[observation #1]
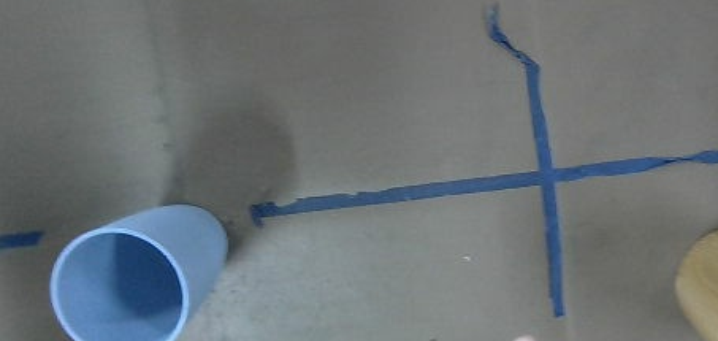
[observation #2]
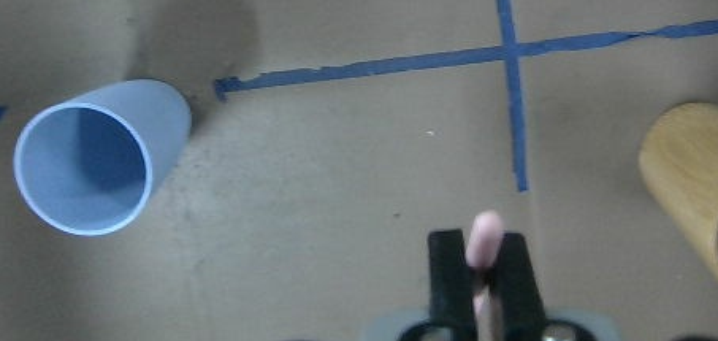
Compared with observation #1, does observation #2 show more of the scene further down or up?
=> down
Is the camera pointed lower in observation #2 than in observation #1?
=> yes
